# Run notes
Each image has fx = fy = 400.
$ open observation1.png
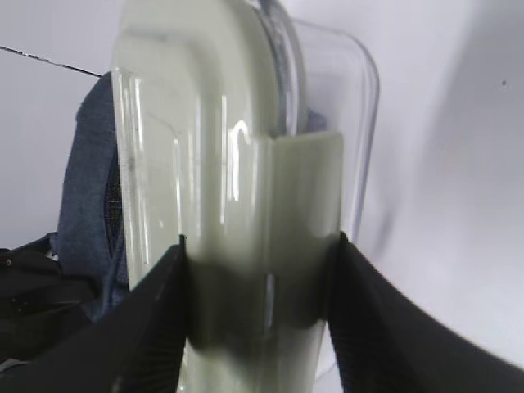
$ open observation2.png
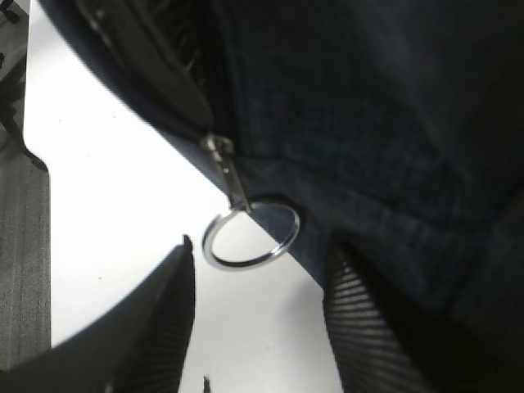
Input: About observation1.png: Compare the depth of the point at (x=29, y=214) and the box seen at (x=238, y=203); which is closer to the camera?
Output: box seen at (x=238, y=203)
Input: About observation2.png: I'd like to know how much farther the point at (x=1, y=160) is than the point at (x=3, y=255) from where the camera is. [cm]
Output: 31.9
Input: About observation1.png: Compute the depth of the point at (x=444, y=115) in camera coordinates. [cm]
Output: 29.6
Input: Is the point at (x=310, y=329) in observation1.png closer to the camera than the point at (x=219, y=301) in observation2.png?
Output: Yes.
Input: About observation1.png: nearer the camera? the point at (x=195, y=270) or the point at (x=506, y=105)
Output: point at (x=195, y=270)
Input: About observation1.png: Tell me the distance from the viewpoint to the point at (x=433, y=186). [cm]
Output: 29.5
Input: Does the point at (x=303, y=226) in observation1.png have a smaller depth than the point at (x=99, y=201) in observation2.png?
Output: Yes.
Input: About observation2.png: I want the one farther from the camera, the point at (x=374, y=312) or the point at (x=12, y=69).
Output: point at (x=12, y=69)
